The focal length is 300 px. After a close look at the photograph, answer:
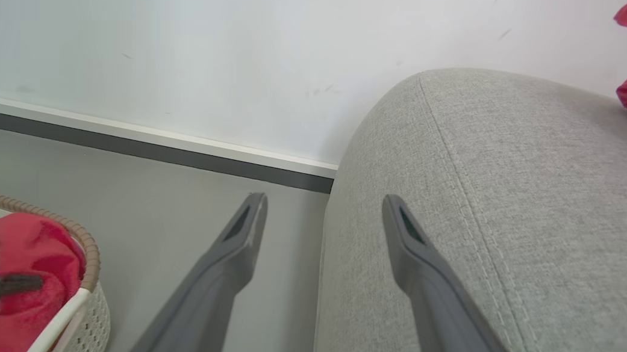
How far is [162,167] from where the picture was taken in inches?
21.33

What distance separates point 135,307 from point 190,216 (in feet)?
0.51

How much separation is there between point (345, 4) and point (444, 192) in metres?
0.32

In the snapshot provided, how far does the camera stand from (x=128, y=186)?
1.626ft

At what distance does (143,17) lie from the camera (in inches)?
15.90

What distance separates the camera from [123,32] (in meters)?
0.42

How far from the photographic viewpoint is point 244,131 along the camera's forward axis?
1.696 feet

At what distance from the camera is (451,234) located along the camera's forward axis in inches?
5.42

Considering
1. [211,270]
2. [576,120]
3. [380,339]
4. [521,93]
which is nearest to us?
[211,270]

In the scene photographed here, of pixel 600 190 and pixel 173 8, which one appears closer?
pixel 600 190

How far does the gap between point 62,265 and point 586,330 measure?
0.34 m

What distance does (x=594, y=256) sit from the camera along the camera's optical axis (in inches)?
4.28

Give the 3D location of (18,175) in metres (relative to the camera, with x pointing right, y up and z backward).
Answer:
(-0.468, 0.001, -0.458)

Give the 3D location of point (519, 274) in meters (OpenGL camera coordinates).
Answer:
(0.082, -0.039, -0.111)

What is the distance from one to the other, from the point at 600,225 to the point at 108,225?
0.54m

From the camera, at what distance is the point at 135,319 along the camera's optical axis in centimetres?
35.9

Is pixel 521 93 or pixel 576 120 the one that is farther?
pixel 521 93

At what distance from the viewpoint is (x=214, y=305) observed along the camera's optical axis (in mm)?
68

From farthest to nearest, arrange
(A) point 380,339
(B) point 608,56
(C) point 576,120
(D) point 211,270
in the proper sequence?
(B) point 608,56 → (C) point 576,120 → (A) point 380,339 → (D) point 211,270

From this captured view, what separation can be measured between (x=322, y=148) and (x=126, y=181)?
1.108ft

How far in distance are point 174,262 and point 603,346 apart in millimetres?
454

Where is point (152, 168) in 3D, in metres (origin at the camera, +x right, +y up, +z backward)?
(-0.292, 0.014, -0.537)
